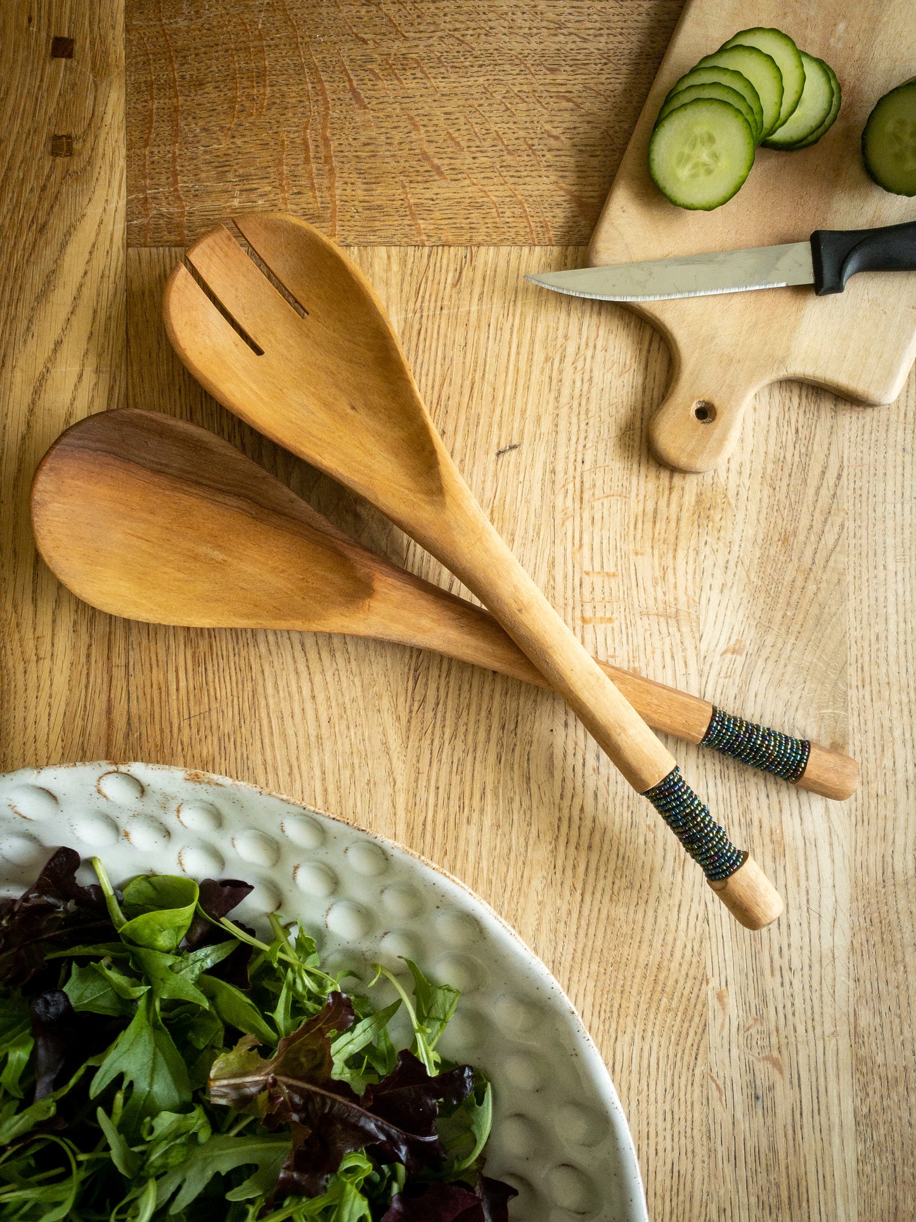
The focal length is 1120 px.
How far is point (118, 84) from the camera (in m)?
0.42
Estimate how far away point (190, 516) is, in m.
0.39
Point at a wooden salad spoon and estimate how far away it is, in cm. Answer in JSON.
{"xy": [288, 569], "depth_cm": 38.9}
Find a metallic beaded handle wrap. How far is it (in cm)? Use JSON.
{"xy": [695, 826], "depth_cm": 37.2}
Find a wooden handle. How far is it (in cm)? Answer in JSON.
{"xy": [497, 652], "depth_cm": 38.6}
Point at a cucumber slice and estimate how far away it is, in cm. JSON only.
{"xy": [701, 153], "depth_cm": 38.6}
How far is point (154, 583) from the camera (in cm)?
39.0
